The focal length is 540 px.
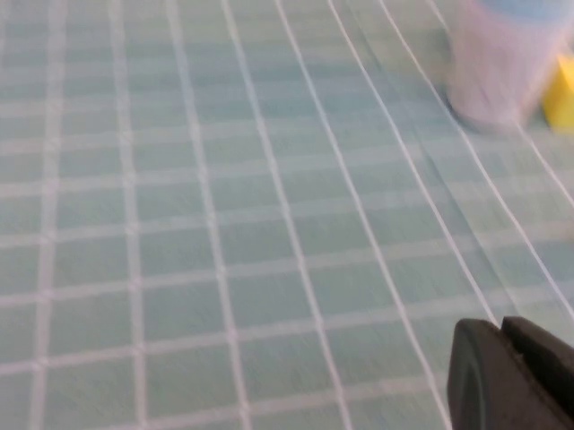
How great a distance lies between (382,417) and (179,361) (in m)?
0.103

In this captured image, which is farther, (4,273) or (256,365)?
(4,273)

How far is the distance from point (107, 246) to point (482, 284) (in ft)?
0.715

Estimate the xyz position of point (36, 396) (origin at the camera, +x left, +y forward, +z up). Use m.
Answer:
(0.119, 0.259, -0.083)

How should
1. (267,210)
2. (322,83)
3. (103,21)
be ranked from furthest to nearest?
(103,21), (322,83), (267,210)

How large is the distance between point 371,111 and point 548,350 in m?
0.330

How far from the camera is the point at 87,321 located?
0.286 metres

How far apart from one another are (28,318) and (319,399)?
0.155 m

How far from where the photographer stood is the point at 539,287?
0.318 metres

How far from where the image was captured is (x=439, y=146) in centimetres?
39.0

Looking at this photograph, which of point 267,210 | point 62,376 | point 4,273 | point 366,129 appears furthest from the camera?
point 366,129

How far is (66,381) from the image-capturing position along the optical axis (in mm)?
265

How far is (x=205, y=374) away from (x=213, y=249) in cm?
7.7

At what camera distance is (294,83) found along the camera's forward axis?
1.398ft

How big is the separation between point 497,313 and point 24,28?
16.43 inches

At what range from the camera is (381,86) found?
0.430 metres

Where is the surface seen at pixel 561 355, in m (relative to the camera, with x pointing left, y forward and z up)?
(-0.047, 0.096, -0.023)

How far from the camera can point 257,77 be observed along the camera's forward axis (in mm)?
428

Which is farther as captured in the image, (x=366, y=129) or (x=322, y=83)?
(x=322, y=83)

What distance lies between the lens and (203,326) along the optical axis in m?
0.288

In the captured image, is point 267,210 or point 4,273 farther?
point 267,210

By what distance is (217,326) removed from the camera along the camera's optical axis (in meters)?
0.288

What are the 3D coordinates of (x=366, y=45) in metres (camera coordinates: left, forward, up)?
(-0.065, 0.465, 0.150)
